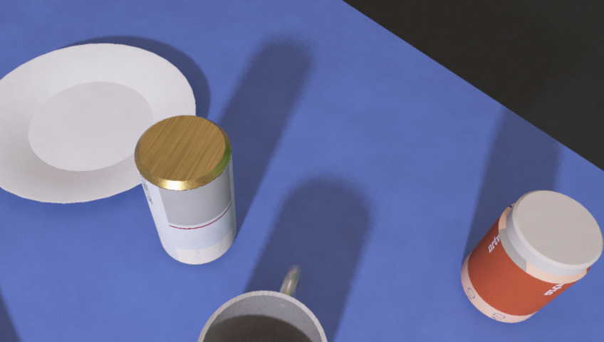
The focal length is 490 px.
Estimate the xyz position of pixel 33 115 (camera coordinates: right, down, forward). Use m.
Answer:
(-0.271, -0.056, 0.492)

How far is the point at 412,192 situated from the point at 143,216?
254 mm

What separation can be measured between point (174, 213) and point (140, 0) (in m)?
0.386

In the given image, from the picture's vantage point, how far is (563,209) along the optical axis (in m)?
0.350

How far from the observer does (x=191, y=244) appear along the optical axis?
1.253ft

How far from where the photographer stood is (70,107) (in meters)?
0.502

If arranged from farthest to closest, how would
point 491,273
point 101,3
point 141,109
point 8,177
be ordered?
point 101,3 > point 141,109 > point 8,177 > point 491,273

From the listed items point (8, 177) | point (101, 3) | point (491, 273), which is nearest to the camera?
point (491, 273)

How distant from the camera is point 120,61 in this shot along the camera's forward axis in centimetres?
53.4

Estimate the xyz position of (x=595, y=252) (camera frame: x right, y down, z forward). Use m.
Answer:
(0.198, 0.055, 0.331)

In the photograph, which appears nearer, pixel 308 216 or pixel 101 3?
pixel 308 216

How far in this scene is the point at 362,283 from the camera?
0.419 metres

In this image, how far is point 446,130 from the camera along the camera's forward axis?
0.531 m

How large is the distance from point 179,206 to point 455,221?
0.264 m

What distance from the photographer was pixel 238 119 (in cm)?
51.6

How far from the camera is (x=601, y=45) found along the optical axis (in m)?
1.801

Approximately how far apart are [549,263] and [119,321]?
319 mm

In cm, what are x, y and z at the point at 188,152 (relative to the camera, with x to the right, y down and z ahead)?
(-7.8, -1.2, 33.4)

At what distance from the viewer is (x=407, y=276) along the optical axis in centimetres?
42.6

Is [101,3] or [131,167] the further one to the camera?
[101,3]

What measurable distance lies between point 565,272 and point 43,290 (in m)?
0.391

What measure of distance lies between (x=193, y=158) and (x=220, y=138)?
0.025 meters
